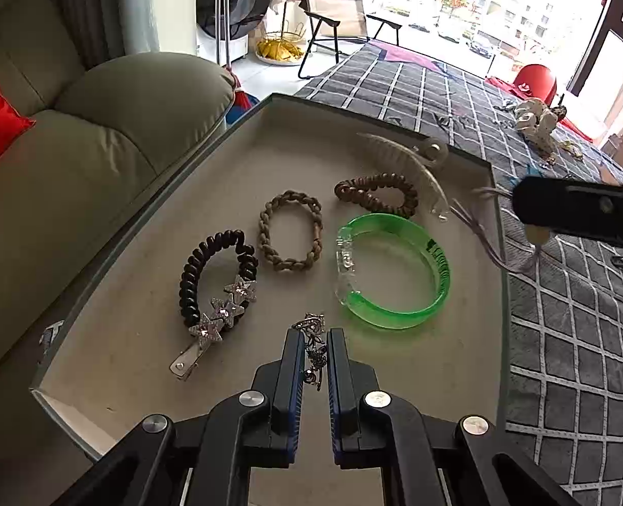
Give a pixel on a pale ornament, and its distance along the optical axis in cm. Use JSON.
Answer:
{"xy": [537, 118], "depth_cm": 37.0}

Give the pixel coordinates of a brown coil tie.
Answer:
(374, 195)

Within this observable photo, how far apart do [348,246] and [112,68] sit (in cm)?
67.0

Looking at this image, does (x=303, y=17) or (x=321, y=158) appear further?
(x=303, y=17)

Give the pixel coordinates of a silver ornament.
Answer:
(313, 347)

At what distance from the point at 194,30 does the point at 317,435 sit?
1.272 meters

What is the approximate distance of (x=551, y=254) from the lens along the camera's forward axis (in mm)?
229

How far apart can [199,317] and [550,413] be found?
22.8 centimetres

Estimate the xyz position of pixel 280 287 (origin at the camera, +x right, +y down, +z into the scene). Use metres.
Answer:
(-0.017, 0.019, 0.176)

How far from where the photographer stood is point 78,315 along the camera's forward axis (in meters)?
0.121

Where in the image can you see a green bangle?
(435,266)

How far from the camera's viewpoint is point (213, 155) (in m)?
0.207

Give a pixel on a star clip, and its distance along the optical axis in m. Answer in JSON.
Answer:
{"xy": [211, 317], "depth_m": 0.144}

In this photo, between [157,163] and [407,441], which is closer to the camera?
[407,441]

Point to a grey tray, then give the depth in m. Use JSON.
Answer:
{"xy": [120, 357], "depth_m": 0.136}

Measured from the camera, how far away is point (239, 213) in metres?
0.203

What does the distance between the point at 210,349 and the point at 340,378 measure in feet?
0.276

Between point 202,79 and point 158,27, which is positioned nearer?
point 202,79

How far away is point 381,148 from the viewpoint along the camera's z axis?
23.8cm

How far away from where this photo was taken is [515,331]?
0.180m

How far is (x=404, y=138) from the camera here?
246 millimetres

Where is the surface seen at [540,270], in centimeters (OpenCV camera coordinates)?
(19.5, 1.4, 21.6)

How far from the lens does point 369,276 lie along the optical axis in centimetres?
18.7
